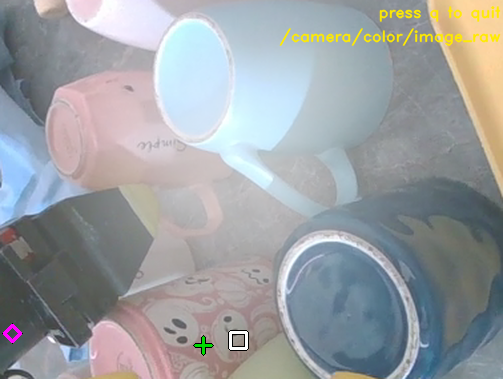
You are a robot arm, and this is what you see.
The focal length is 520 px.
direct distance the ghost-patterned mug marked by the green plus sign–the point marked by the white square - 2.4 cm
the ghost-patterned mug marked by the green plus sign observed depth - 28.2 cm
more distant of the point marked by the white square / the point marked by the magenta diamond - the point marked by the white square
